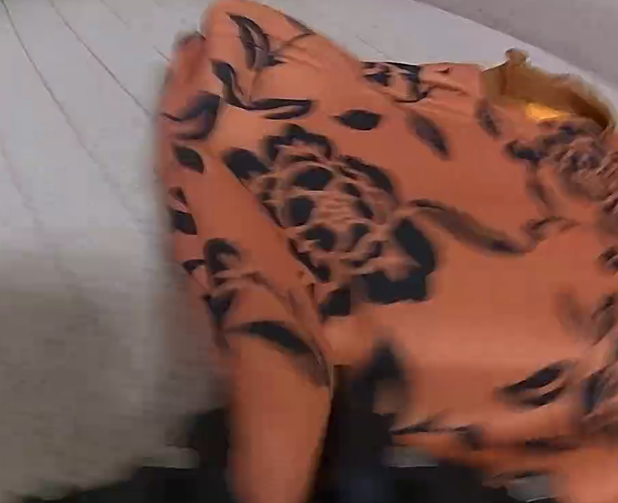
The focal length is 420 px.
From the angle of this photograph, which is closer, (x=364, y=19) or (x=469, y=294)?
(x=469, y=294)

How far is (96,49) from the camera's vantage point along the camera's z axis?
22.4cm

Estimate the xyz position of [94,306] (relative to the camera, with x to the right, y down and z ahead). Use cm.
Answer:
(-7.7, 1.9, 13.7)

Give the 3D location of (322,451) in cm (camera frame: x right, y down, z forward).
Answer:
(0.4, 4.7, 9.1)

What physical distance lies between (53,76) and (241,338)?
211 millimetres

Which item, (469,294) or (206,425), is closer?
(206,425)

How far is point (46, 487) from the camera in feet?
0.320

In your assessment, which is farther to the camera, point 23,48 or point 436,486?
point 23,48

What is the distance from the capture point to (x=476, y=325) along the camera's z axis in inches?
5.11

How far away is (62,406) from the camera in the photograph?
11.4cm

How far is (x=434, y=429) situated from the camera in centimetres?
11.4

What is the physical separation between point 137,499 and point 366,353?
76 mm

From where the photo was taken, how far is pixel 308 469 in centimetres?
8.7

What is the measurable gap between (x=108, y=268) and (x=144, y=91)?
11.6 cm

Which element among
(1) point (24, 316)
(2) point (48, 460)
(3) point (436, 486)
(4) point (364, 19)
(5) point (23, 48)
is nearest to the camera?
(3) point (436, 486)

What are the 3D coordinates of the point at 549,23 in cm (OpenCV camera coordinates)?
(32.2, -30.1, 43.0)

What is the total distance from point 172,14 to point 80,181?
0.580 feet

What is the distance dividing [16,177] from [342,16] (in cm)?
29.4

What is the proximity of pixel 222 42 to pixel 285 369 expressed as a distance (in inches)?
6.36

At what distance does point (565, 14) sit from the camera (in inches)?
16.48

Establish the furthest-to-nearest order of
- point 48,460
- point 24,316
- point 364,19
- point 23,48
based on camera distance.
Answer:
1. point 364,19
2. point 23,48
3. point 24,316
4. point 48,460

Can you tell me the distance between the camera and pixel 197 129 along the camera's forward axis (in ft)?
0.538

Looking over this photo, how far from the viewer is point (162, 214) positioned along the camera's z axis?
0.167 metres
